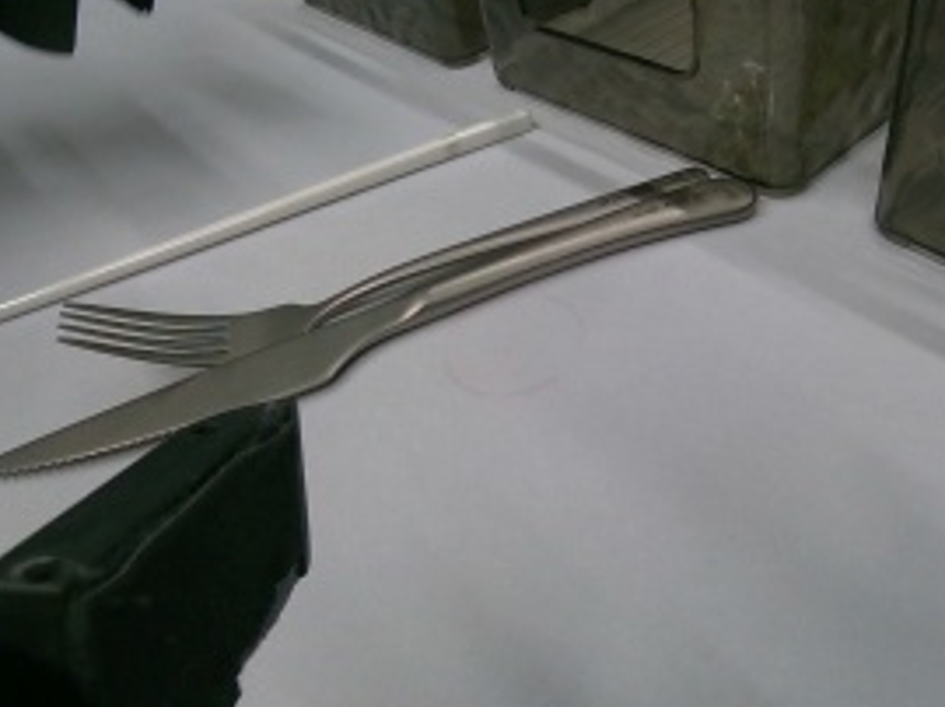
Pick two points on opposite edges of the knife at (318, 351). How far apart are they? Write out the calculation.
Physical size ~ 22.3 cm
Edge pixels: (11, 474), (743, 183)
Size in the image = sqrt((743 - 11)**2 + (474 - 183)**2) = 788 px
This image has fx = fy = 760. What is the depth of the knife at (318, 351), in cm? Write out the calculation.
Distance from the camera = focal length * physical size / size in the image = 760 * 22.3 / 788 = 21.5 cm
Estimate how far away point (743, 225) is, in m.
0.229
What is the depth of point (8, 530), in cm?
19.2
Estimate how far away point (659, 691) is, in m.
0.141
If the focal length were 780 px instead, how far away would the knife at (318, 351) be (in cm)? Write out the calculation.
Distance from the camera = focal length * physical size / size in the image = 780 * 22.3 / 788 = 22.1 cm
